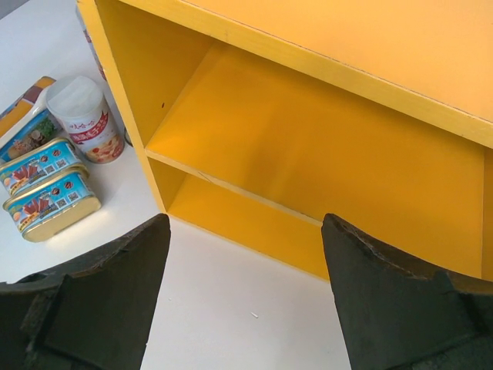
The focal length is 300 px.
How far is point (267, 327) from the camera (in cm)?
39.9
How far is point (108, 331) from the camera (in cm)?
8.2
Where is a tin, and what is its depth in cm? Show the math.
Pixel: (45, 210)
Opposite edges: (42, 184), (65, 227)
Apparent span = √((65 − 42)² + (227 − 184)²) = 49 px
Actual span ≈ 6.3 cm
Depth = focal length × actual span ÷ apparent span = 300 × 6.3 ÷ 49 = 38.6 cm
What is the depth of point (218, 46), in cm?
33.7
